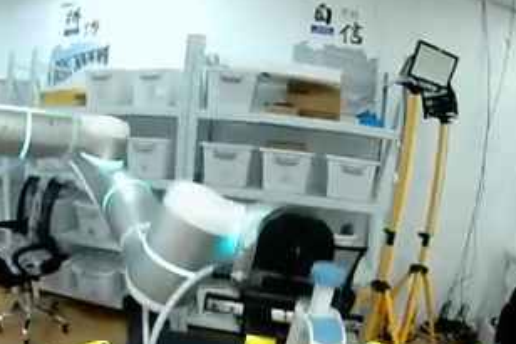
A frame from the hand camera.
The real width of the small white box near (227, 161) is roughly 0.25 m.
In camera coordinates, the small white box near (227, 161) has a depth of 1.91 m.
